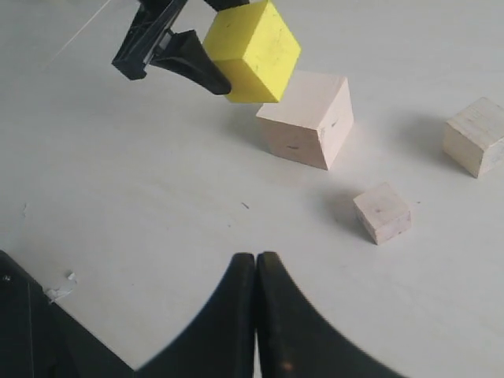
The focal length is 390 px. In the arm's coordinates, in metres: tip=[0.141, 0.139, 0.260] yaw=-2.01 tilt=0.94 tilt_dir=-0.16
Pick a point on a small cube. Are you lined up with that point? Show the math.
Small cube: pixel (473, 141)
Where the gripper would land if it went straight down: (357, 364)
Offset right in the picture ~ 0.137 m
Offset up in the picture ~ 0.189 m
Picture right, in the arm's axes = (cos(yaw), sin(yaw)) = (cos(-2.01), sin(-2.01)) = (-0.425, -0.905)
Picture up, in the arm's axes = (-sin(yaw), cos(yaw)) = (0.905, -0.425)
Move = offset right * picture right + offset up * picture up = 0.137 * (-0.425, -0.905) + 0.189 * (0.905, -0.425) = (0.113, -0.204) m
New position = tip + move = (0.141, 0.139) + (0.113, -0.204) = (0.254, -0.065) m
Length of the move = sqrt(0.113**2 + (-0.204)**2) = 0.233 m
Lined up (within 0.02 m)? 0.233 >= 0.02, so no
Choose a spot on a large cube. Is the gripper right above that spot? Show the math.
Large cube: pixel (305, 127)
Where the gripper would land if it went straight down: (357, 364)
Offset right in the picture ~ -0.019 m
Offset up in the picture ~ 0.226 m
Picture right, in the arm's axes = (cos(yaw), sin(yaw)) = (cos(-2.01), sin(-2.01)) = (-0.425, -0.905)
Picture up, in the arm's axes = (-sin(yaw), cos(yaw)) = (0.905, -0.425)
Move = offset right * picture right + offset up * picture up = -0.019 * (-0.425, -0.905) + 0.226 * (0.905, -0.425) = (0.213, -0.079) m
New position = tip + move = (0.141, 0.139) + (0.213, -0.079) = (0.354, 0.060) m
Length of the move = sqrt(0.213**2 + (-0.079)**2) = 0.227 m
Lined up (within 0.02 m)? 0.227 >= 0.02, so no
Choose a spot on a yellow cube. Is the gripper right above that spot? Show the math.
Yellow cube: pixel (249, 42)
Where the gripper would land if it went straight down: (357, 364)
Offset right in the picture ~ -0.037 m
Offset up in the picture ~ 0.219 m
Picture right, in the arm's axes = (cos(yaw), sin(yaw)) = (cos(-2.01), sin(-2.01)) = (-0.425, -0.905)
Picture up, in the arm's axes = (-sin(yaw), cos(yaw)) = (0.905, -0.425)
Move = offset right * picture right + offset up * picture up = -0.037 * (-0.425, -0.905) + 0.219 * (0.905, -0.425) = (0.214, -0.060) m
New position = tip + move = (0.141, 0.139) + (0.214, -0.060) = (0.355, 0.079) m
Length of the move = sqrt(0.214**2 + (-0.060)**2) = 0.222 m
Lined up (within 0.02 m)? 0.222 >= 0.02, so no
